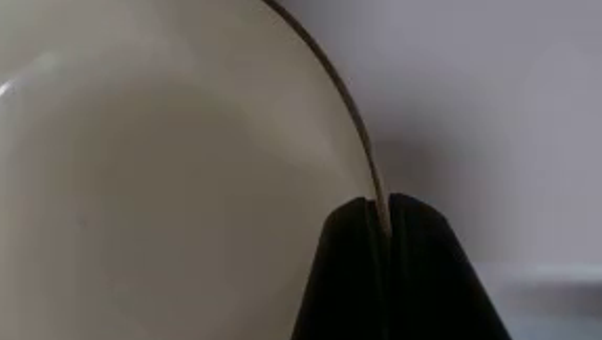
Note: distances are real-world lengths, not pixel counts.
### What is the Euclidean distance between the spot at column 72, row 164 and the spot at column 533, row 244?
~12.4cm.

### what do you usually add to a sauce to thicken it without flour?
a cornstarch slurry

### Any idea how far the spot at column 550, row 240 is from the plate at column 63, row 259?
~12.9cm.

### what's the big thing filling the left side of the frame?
a pale round dish, like a bowl or plate

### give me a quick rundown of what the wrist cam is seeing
The view is a dim close-up of a pale round dish with a thin brown rim, filling the left side. Two black gripper fingers come up from the bottom edge with the rim between their tips. The rest is a blurry, pale greyish surface.

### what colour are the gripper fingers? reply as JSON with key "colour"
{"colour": "black"}

